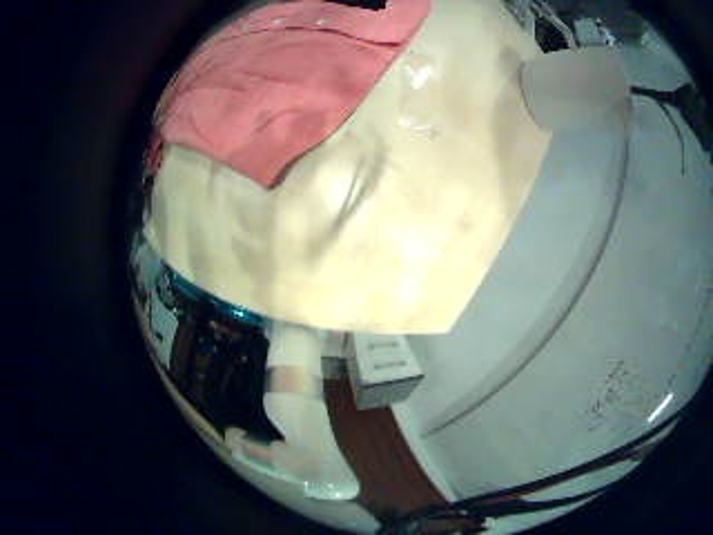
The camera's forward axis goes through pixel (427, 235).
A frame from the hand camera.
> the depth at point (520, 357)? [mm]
588 mm
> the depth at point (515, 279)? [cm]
72.4 cm
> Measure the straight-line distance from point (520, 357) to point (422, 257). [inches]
29.2 in
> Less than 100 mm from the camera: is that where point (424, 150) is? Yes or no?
no
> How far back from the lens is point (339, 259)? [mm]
213 mm
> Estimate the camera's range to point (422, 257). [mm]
274 mm
